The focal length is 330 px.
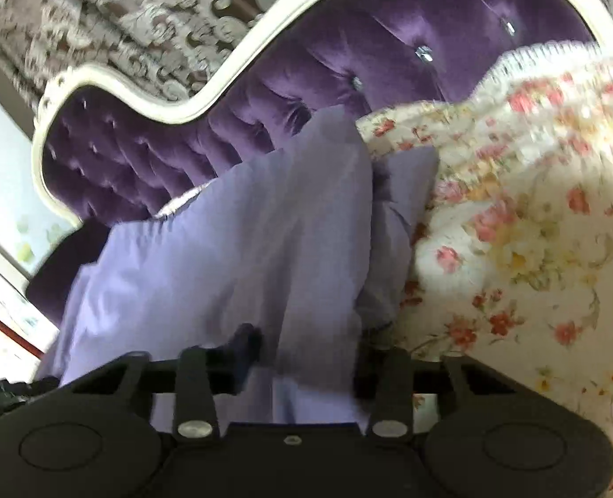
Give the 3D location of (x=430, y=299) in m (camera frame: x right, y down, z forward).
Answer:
(0.056, 0.022, 0.140)

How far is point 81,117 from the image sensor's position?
2.123 ft

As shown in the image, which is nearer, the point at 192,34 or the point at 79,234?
the point at 192,34

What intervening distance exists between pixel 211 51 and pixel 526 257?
1.784ft

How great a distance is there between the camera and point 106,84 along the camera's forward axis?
1.971 ft

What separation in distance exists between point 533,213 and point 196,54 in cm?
55.6

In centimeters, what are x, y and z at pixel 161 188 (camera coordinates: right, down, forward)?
(-34.5, -14.6, 72.5)

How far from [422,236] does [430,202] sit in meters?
0.03

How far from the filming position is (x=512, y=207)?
0.13 metres

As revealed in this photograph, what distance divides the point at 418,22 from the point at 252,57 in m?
0.25

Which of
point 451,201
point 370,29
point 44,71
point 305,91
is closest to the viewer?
point 451,201

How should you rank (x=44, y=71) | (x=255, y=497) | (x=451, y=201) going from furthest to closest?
(x=44, y=71)
(x=451, y=201)
(x=255, y=497)

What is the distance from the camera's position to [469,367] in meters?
0.08

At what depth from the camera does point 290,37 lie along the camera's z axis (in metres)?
0.35

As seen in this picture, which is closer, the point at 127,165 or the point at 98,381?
the point at 98,381

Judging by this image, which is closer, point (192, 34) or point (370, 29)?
point (370, 29)

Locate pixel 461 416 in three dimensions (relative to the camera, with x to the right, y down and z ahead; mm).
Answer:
(32, 34, 55)

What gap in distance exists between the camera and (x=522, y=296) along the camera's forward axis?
0.367ft

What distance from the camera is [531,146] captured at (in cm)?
16.3

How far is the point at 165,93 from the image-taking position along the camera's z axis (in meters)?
0.58

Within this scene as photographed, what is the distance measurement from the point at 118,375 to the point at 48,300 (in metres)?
0.89

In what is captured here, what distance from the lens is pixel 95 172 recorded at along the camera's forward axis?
71.8 cm

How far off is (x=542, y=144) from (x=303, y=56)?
29.5 centimetres
